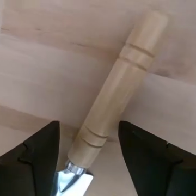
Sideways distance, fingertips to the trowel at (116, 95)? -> Right: 14 millimetres.
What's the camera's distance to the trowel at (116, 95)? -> 98 millimetres.
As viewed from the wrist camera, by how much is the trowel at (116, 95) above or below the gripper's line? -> Up: 24 millimetres.
